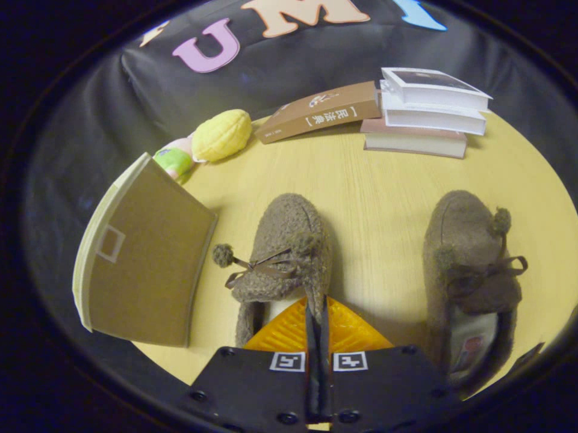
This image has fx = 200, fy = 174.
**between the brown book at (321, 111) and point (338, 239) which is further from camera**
brown book at (321, 111)

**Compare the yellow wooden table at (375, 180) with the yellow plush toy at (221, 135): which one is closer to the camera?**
yellow wooden table

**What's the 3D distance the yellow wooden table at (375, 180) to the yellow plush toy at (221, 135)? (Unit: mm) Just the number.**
347

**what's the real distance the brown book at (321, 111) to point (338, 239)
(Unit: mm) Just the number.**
261

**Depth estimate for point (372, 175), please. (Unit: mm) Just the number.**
251

